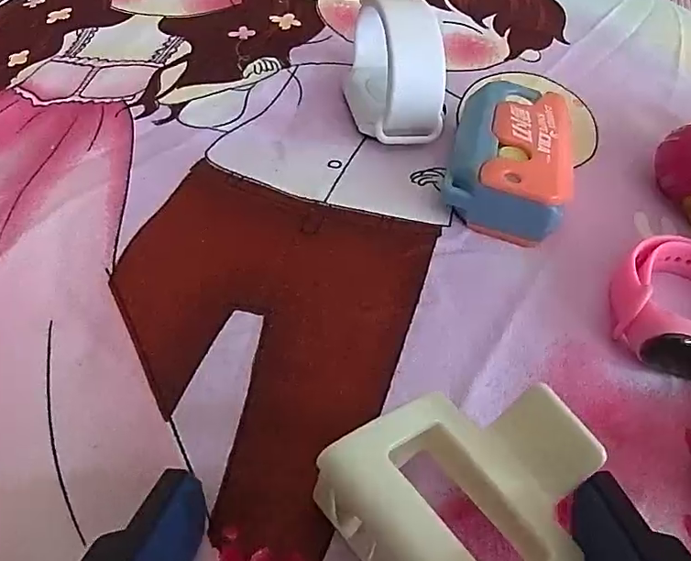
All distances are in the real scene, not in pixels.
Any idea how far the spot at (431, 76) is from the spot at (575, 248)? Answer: ~74 mm.
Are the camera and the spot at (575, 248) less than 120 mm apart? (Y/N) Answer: N.
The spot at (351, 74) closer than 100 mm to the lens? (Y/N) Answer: N.
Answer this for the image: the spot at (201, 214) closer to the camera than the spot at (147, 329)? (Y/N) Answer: N.
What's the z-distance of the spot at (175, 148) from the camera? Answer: ~178 mm.
